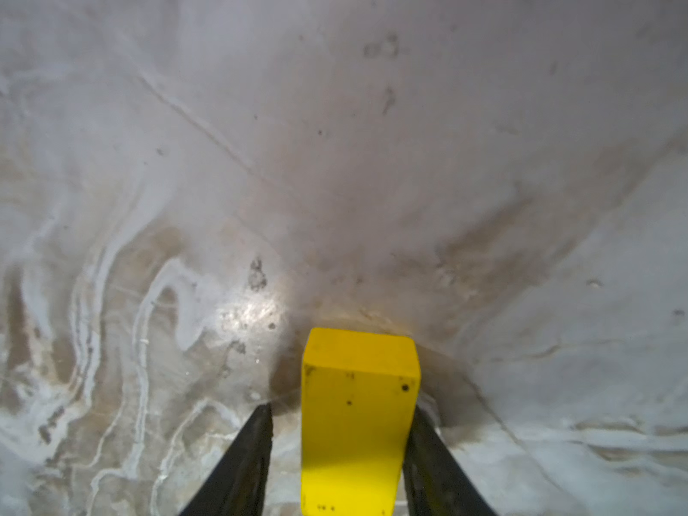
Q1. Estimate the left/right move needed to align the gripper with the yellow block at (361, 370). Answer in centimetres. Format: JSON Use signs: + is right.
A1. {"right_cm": 0.6}

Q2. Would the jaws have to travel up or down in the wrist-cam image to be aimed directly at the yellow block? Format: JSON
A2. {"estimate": "up"}

